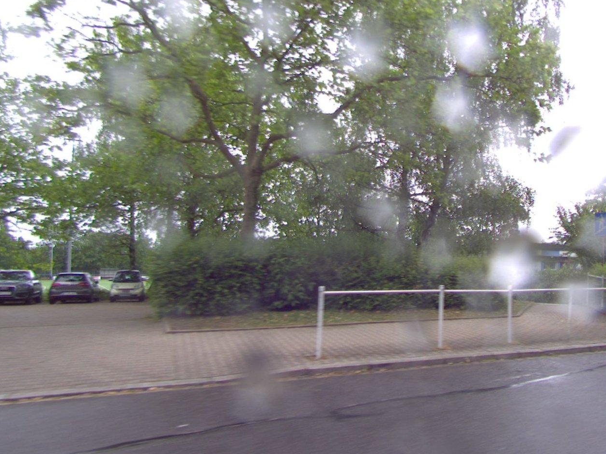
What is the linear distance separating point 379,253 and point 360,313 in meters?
1.81

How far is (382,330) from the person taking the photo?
9.16 meters

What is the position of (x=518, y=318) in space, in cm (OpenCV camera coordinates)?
(492, 200, 1041)

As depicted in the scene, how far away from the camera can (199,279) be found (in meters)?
10.6

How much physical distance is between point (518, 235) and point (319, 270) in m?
28.3

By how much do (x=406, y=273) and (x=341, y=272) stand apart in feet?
5.28

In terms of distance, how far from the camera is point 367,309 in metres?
11.4

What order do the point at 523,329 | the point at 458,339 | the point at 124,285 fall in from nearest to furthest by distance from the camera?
the point at 458,339
the point at 523,329
the point at 124,285

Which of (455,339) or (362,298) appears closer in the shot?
(455,339)

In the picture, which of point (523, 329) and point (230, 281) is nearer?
point (523, 329)

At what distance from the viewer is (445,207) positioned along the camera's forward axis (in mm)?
15941

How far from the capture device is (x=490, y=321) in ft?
33.6

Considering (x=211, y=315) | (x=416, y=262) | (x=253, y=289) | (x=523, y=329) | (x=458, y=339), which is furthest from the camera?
(x=416, y=262)

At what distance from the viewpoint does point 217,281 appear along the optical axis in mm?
10811

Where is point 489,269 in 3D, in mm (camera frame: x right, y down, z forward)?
(4994, 1096, 12273)

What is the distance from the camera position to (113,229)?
2858 cm

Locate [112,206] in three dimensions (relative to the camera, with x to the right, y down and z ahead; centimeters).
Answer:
(-952, -94, 2514)

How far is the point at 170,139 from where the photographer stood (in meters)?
15.3

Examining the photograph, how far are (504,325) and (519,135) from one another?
4.02 m

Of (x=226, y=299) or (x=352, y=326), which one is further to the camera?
(x=226, y=299)

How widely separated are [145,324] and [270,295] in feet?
10.0

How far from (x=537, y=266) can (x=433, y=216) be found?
2333 cm

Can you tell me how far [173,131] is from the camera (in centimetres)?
1482
